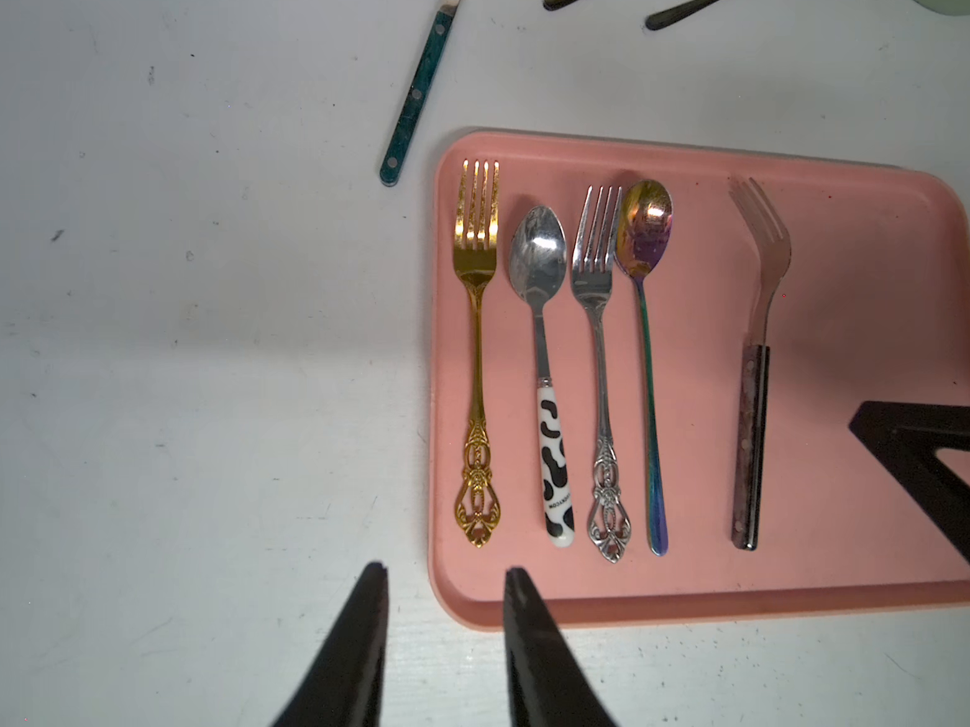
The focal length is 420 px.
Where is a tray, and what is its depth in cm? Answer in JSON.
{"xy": [877, 316], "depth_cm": 28.8}
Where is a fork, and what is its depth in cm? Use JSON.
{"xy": [476, 233], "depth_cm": 24.9}
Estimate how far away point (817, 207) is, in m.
0.294
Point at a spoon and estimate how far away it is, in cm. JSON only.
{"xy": [538, 243], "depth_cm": 24.3}
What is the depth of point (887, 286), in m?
0.292
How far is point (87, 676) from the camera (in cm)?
20.7
